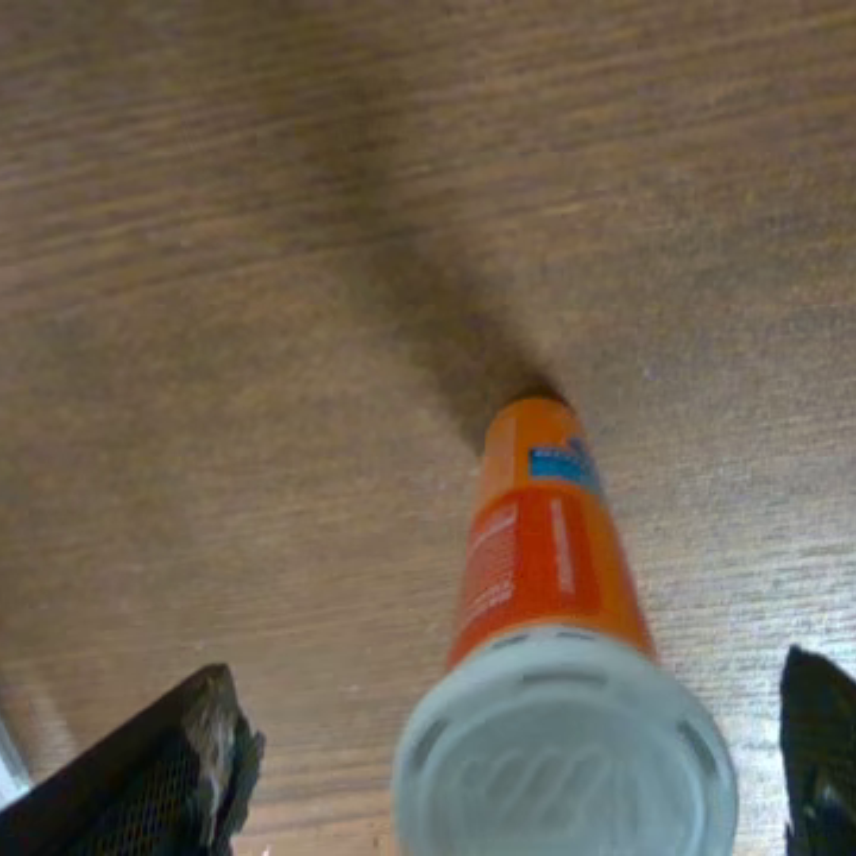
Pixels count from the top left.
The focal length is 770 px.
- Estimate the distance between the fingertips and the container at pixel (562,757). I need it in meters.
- 0.023 meters.
